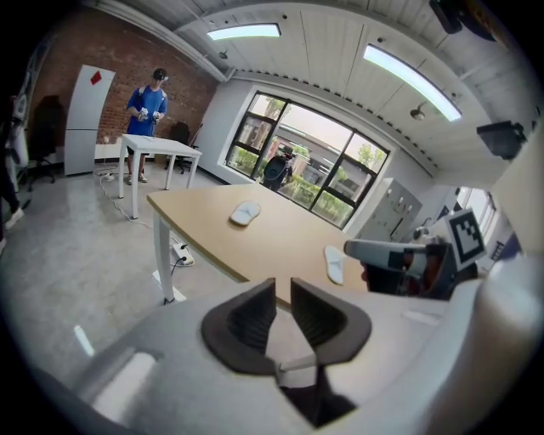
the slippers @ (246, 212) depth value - 533mm
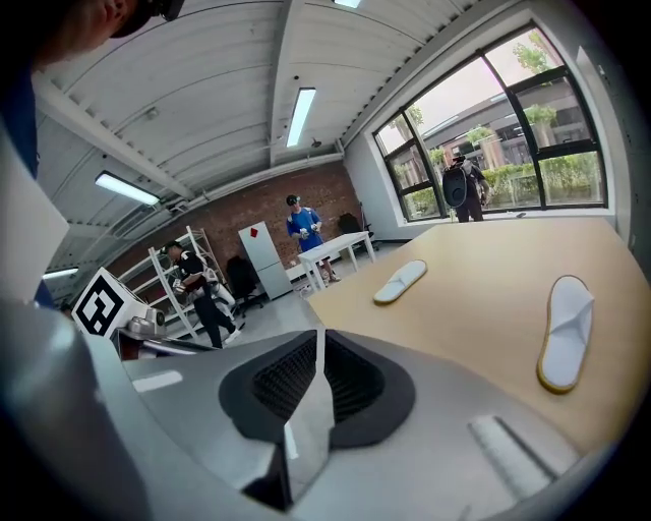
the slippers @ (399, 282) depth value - 453mm
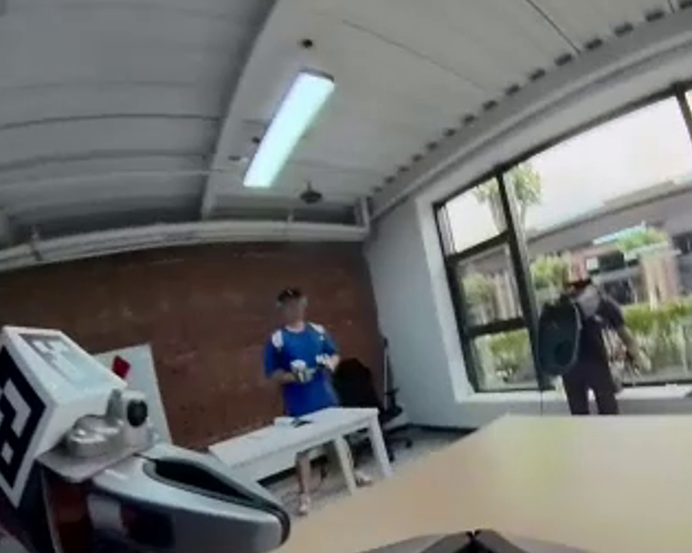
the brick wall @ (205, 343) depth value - 3179mm
